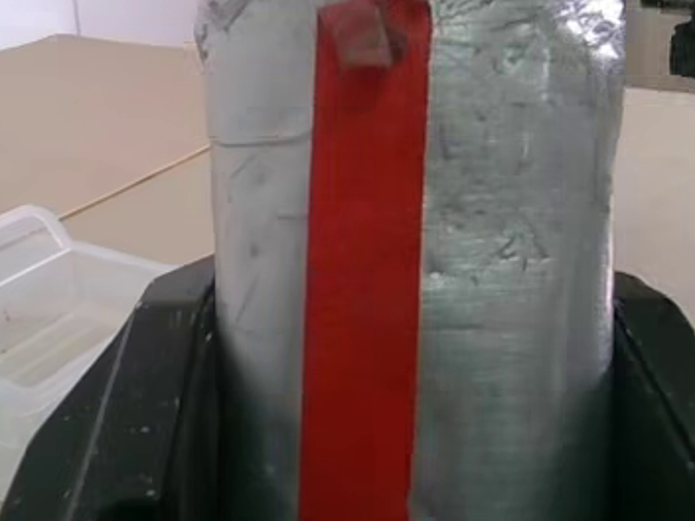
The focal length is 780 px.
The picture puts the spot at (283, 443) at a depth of 3 inches.
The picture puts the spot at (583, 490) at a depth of 3 inches.
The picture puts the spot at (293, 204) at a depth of 3 inches.
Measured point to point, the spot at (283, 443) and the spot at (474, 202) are 1 inch apart.
